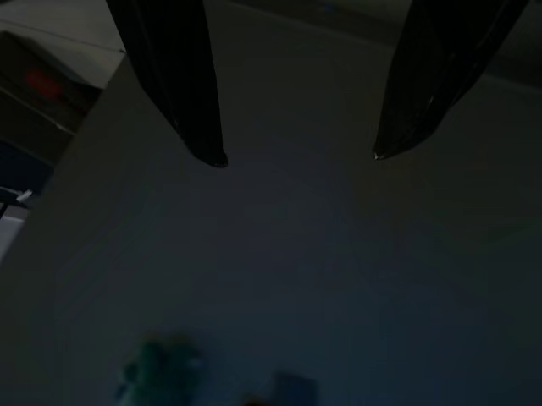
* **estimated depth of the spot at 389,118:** 10cm
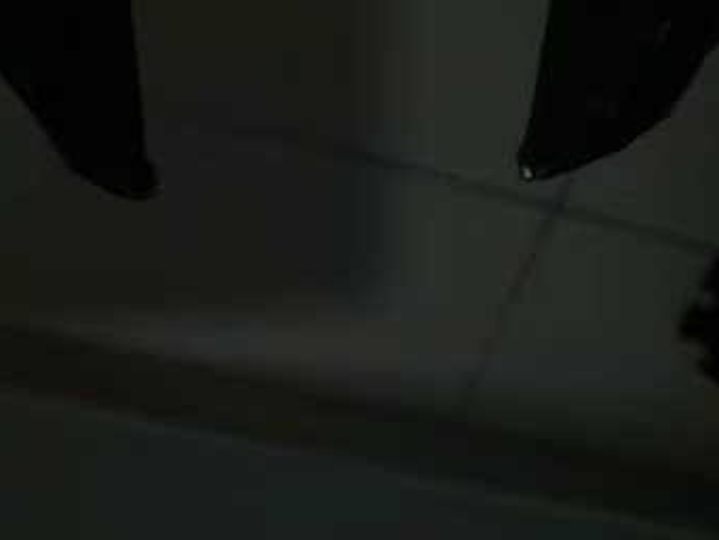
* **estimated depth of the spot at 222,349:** 82cm
